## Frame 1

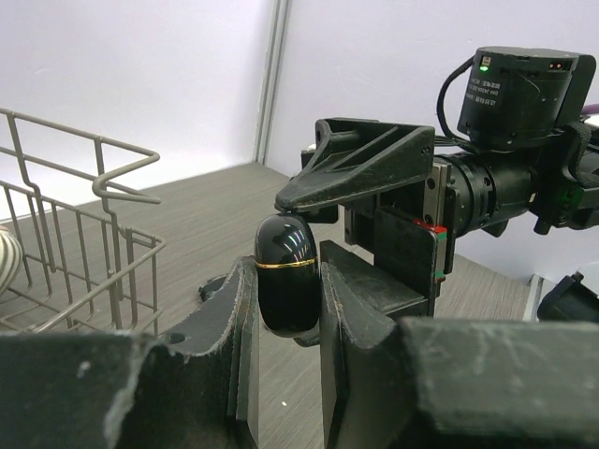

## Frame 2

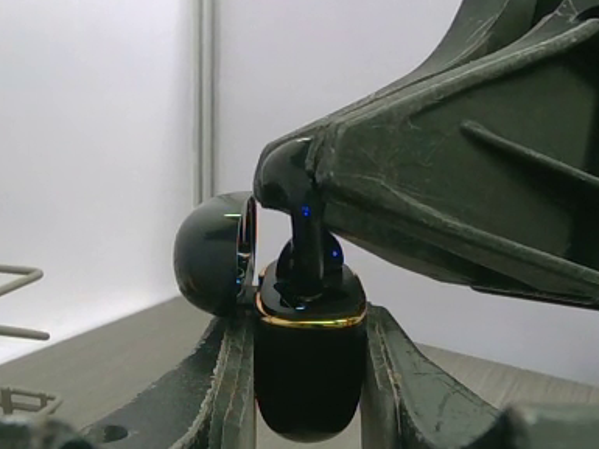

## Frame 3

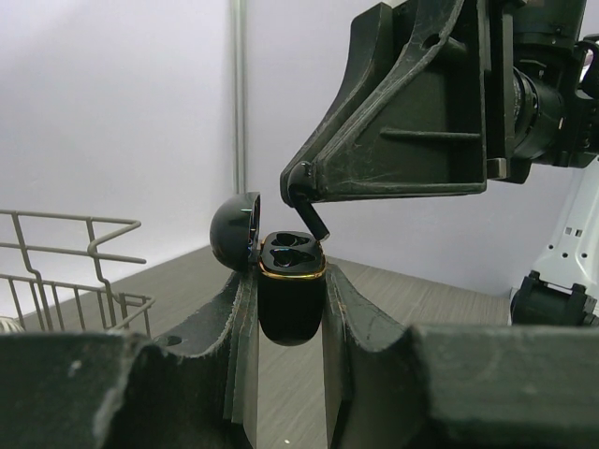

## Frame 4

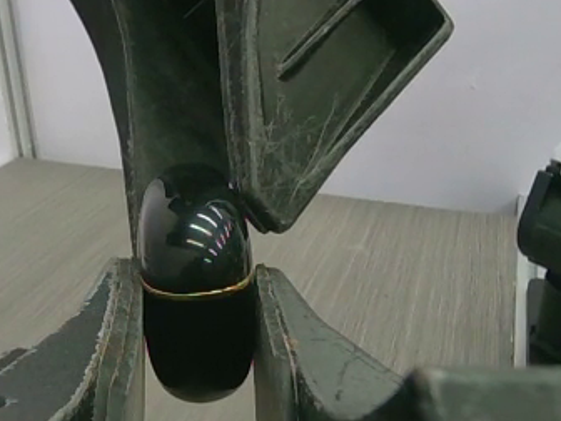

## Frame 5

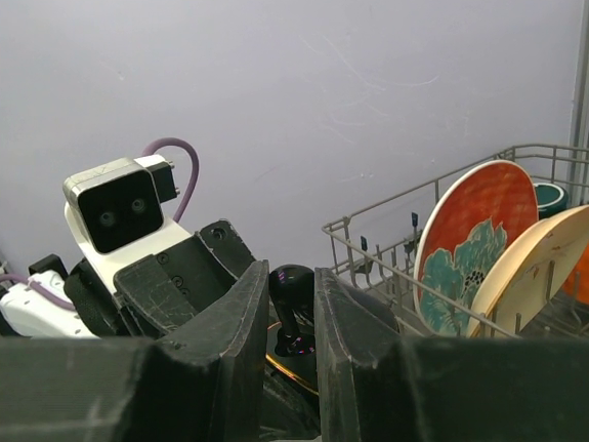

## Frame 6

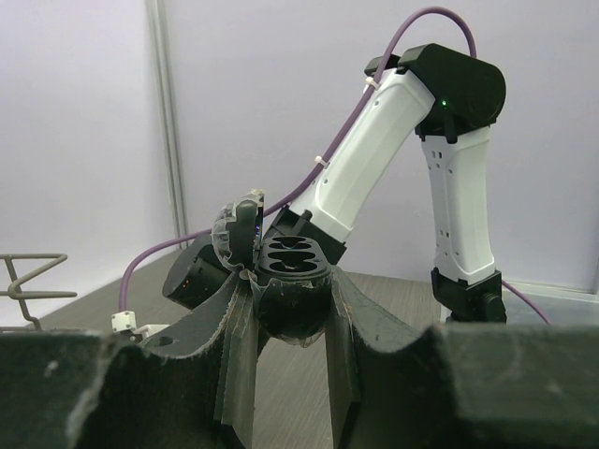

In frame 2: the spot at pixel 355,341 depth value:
11.8 centimetres
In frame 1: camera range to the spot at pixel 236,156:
97.4 centimetres
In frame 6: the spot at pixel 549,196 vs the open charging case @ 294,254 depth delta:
59.0 centimetres
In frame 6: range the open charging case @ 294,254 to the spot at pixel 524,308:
70.2 centimetres
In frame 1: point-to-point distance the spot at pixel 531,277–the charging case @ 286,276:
76.3 centimetres
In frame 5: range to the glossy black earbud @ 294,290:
14.2 centimetres
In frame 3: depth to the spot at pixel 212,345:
6.7 centimetres
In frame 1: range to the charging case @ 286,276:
12.3 centimetres
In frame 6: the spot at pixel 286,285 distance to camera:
10.5 centimetres
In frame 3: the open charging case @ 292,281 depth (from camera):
11.7 centimetres
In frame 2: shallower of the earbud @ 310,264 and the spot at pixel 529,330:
the earbud @ 310,264
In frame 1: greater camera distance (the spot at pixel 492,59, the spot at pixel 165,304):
the spot at pixel 165,304
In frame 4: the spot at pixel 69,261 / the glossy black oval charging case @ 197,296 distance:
59.4 centimetres
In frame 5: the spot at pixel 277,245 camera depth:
68.7 centimetres
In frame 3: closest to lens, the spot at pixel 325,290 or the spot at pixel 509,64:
the spot at pixel 325,290
